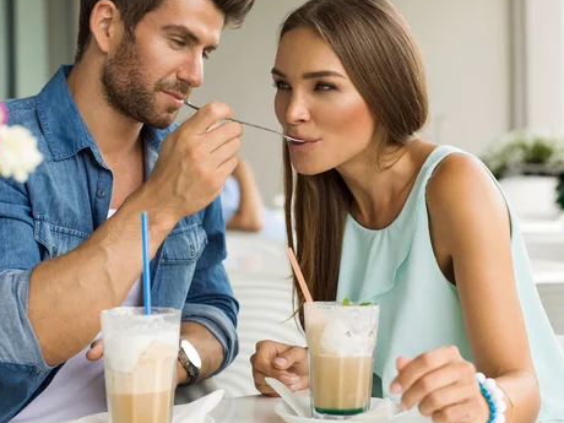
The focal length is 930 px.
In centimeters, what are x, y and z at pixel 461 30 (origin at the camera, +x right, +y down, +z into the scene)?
(182, -184, 944)

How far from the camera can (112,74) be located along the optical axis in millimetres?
1991

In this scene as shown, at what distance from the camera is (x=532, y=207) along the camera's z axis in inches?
240

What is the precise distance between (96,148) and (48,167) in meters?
0.11

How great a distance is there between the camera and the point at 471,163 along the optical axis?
162 centimetres

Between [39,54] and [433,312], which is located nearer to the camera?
[433,312]

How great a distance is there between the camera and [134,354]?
1.10m

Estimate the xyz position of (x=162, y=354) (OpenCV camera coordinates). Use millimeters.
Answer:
(-144, 173, 1119)

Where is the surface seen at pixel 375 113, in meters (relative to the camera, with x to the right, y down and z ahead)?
(0.18, -0.19, 1.76)

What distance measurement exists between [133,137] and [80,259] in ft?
1.97

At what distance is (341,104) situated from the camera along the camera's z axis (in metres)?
1.72

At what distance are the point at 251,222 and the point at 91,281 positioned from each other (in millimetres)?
3316

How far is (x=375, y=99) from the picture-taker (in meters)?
1.74

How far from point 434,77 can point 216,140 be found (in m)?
8.21

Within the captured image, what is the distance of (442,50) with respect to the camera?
949 cm

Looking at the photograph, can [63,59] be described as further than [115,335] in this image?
Yes

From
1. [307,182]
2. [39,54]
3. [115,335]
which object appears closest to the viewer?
[115,335]

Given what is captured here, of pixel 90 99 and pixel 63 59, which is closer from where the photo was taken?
pixel 90 99

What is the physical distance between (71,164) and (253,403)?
2.34 feet

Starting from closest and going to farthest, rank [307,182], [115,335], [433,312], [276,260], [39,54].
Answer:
[115,335] → [433,312] → [307,182] → [276,260] → [39,54]

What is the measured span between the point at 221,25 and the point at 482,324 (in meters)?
0.96

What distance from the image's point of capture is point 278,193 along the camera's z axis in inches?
369

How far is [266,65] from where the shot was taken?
31.5 ft
